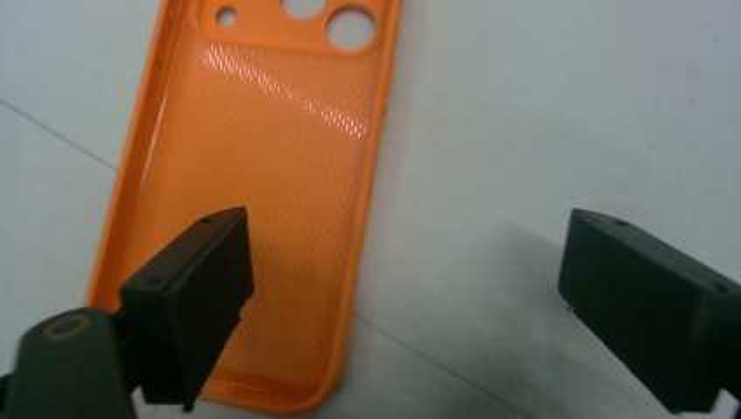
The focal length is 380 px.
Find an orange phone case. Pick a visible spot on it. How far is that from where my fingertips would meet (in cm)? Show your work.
Where the fingertips would meet: at (400, 231), depth ≈ 11.2 cm
Orange phone case: at (261, 105), depth ≈ 12.7 cm
Ahead = object depth - fingertip depth = 12.7 - 11.2 = 1.5 cm
Right of the fingertips ≈ -4.5 cm
Down from the fingertips ≈ -4.1 cm
Straight-line distance = √(ahead² + right² + down²) = √(1.5² + (-4.5)² + (-4.1)²) = 6.3 cm
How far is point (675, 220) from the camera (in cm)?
11.1
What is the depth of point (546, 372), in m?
0.106
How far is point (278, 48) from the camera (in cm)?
13.0
